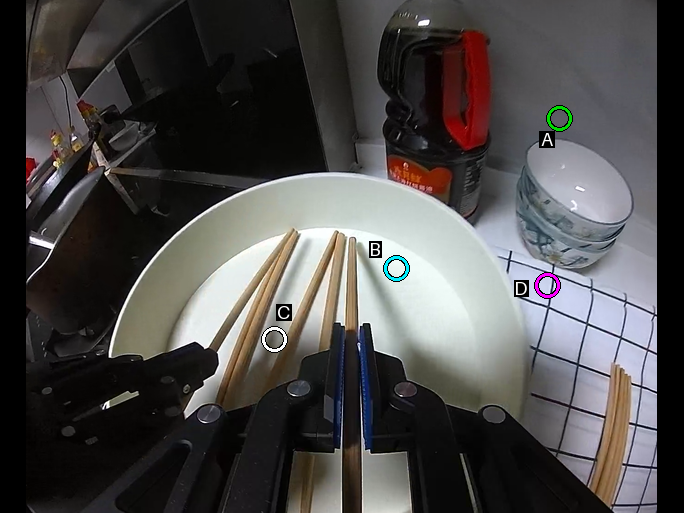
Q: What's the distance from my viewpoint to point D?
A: 204 mm
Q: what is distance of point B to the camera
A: 231 mm
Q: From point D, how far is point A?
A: 175 mm
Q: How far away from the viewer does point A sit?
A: 203 mm
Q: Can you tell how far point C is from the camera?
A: 208 mm
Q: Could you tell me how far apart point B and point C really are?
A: 113 mm
